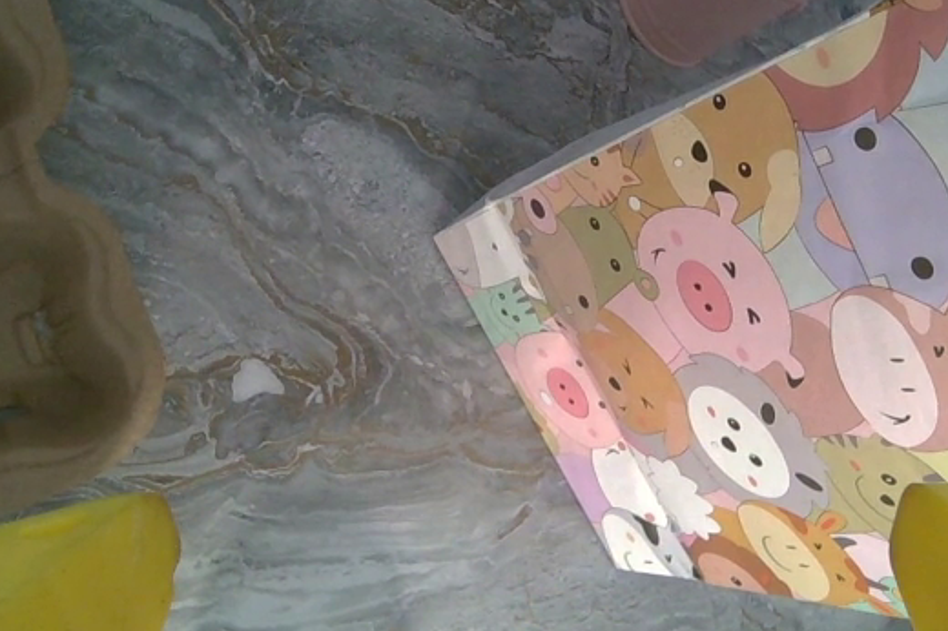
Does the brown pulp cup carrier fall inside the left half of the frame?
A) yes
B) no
A

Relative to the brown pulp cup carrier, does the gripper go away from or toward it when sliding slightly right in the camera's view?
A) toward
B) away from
B

